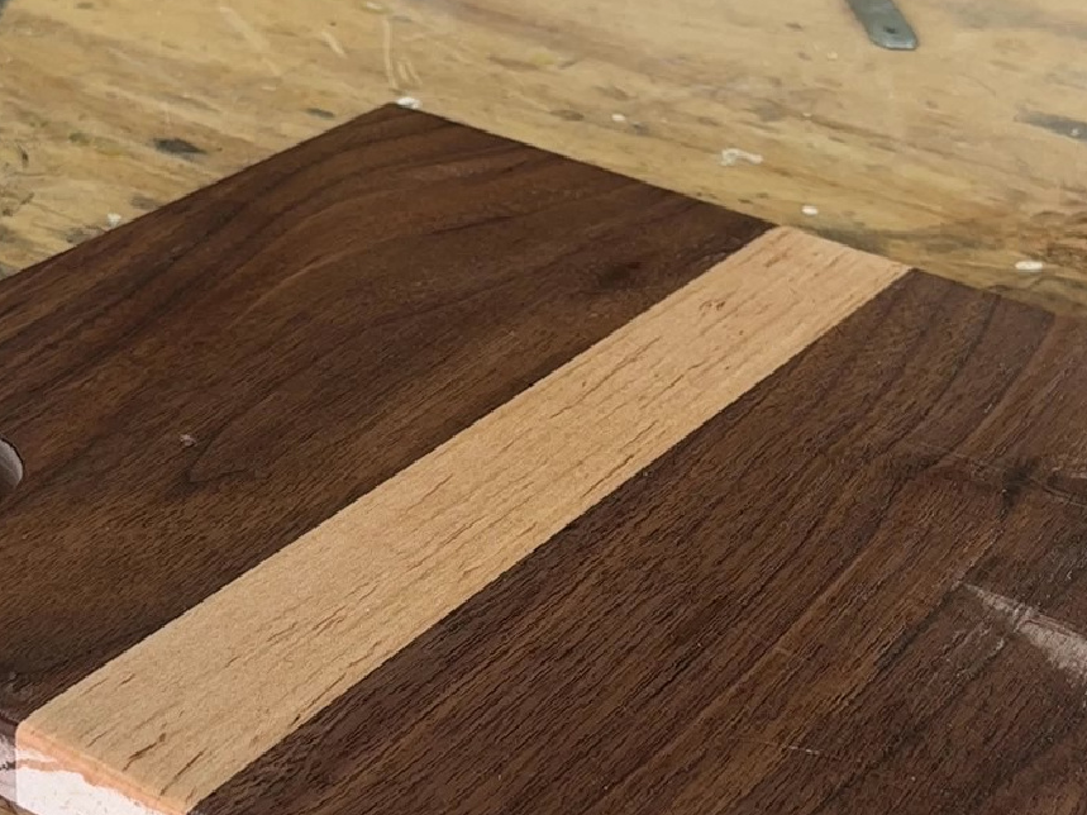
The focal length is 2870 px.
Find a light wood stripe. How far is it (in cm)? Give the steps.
Pixel: (415, 553)
Endpoints: (41, 814), (847, 249)
Size in pixels = √((847 - 41)² + (814 - 249)²) = 984 px
True size ≈ 19.8 cm
Distance from the camera = focal length × true size / size in pixels = 2870 × 19.8 / 984 = 57.8 cm
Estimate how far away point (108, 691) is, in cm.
54.0
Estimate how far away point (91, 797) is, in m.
0.53
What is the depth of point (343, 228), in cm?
70.0
